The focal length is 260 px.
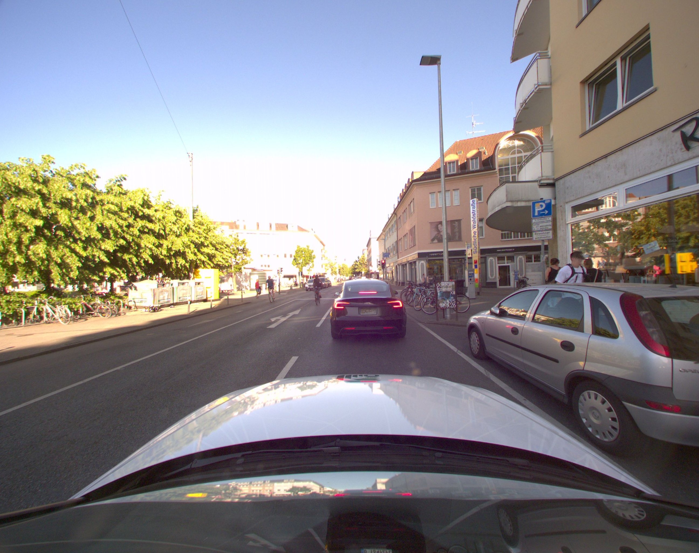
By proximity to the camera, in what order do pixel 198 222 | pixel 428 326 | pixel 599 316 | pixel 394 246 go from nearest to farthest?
pixel 599 316, pixel 428 326, pixel 198 222, pixel 394 246

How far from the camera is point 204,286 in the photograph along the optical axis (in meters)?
18.6

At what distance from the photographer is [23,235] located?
970 centimetres

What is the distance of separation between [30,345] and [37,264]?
546 centimetres

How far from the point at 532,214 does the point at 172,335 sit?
416 inches

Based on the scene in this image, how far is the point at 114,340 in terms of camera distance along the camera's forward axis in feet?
25.0

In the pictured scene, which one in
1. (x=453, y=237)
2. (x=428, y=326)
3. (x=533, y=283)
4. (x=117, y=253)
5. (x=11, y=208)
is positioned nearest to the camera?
(x=533, y=283)

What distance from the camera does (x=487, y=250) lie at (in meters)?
24.9

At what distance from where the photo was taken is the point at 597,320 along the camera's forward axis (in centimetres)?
242

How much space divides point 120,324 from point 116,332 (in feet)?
6.29

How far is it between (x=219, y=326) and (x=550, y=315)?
30.2 feet

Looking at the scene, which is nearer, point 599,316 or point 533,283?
point 599,316

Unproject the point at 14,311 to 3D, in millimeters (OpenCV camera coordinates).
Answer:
(-12494, 1312, 9614)

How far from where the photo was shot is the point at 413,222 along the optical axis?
29.1m

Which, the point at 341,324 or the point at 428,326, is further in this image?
the point at 428,326

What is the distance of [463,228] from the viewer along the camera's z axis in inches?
1014

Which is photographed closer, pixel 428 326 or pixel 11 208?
pixel 428 326

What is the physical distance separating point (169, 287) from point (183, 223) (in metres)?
4.90

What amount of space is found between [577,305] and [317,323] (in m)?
7.15

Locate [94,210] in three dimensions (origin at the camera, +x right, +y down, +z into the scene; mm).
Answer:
(-12267, -2983, 12343)

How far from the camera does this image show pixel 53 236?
10.8 m

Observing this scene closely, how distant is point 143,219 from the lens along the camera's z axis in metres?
14.7

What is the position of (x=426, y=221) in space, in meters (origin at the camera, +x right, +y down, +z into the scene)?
(7.42, -5.41, 27.06)
